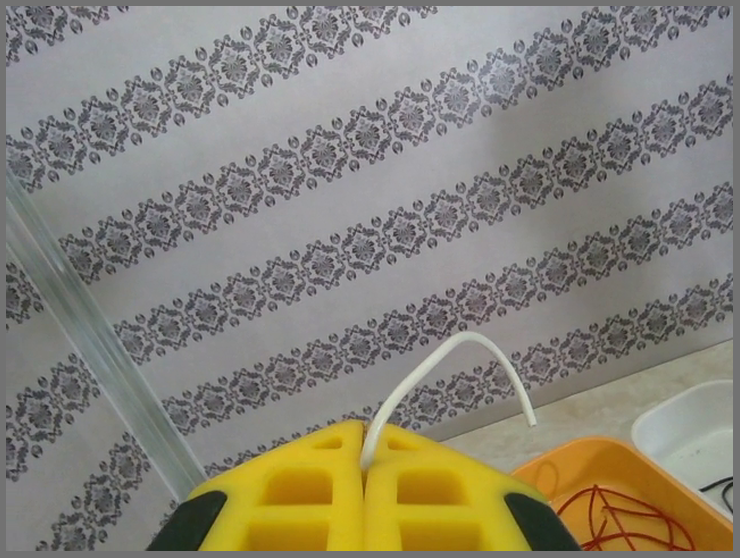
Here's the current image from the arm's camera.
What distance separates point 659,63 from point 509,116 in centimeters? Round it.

Approx. 19 cm

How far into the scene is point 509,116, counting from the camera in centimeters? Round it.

Approx. 56 cm

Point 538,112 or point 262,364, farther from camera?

Point 262,364

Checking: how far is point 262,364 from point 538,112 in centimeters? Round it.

Approx. 51 cm

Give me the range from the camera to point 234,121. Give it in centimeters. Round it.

Approx. 55 cm

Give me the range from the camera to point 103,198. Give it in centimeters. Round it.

Approx. 57 cm

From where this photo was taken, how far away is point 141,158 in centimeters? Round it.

Approx. 56 cm

